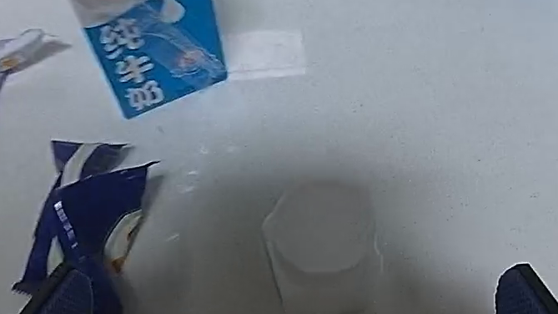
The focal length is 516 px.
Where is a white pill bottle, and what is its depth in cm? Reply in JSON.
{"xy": [320, 247], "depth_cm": 17.0}
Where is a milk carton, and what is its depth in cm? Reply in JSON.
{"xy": [149, 13], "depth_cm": 22.8}
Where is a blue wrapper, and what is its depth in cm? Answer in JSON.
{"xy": [95, 222], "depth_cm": 21.5}
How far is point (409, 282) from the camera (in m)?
0.228
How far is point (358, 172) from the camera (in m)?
0.260
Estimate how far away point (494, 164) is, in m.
0.260
